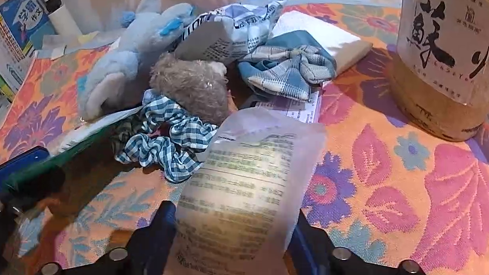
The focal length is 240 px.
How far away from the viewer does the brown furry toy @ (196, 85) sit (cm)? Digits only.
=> 14.0
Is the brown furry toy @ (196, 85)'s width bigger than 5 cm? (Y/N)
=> N.
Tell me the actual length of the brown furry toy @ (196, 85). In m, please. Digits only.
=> 0.050
